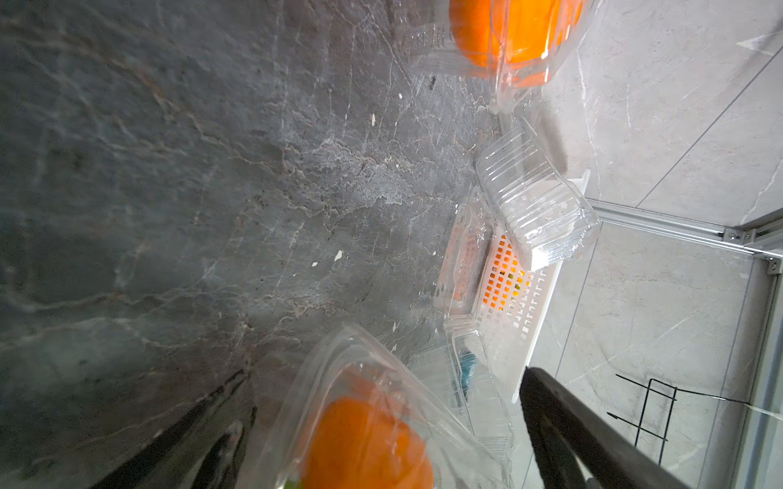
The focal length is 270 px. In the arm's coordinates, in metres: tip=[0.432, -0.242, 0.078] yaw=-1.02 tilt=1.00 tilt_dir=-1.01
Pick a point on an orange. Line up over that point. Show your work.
Orange: at (479, 23)
Spot straight below the gripper: (280, 319)
Offset right in the image ≈ 0.097 m
Offset up in the image ≈ 0.113 m
Image right, in the arm's axes = (cos(yaw), sin(yaw)) = (cos(-1.02), sin(-1.02)) = (0.523, -0.852)
Image up, in the arm's axes = (-sin(yaw), cos(yaw)) = (0.852, 0.523)
Move = offset right × image right + offset up × image up = 0.097 × (0.523, -0.852) + 0.113 × (0.852, 0.523) = (0.147, -0.024) m
Target = tip + move = (0.432, -0.242) + (0.147, -0.024) = (0.579, -0.266) m
Distance to move = √(0.147² + (-0.024)²) = 0.149 m
Lined up to begin with (within 0.02 m)? 0.149 ≥ 0.02, so no
